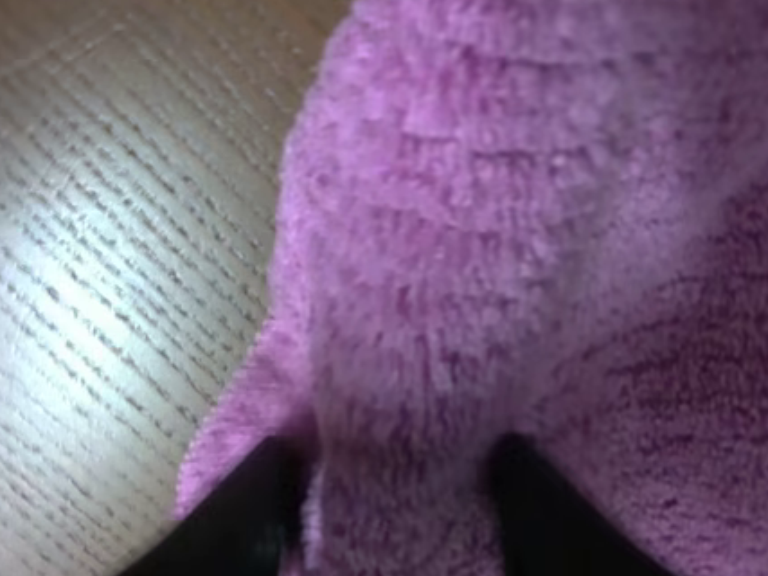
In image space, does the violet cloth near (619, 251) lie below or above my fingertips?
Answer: above
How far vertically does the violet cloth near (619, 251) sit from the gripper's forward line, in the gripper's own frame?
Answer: up by 34 millimetres
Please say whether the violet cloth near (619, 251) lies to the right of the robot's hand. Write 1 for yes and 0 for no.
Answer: 1
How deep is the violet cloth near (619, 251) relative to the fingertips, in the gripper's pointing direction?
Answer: 16 millimetres
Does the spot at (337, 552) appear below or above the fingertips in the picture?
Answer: below
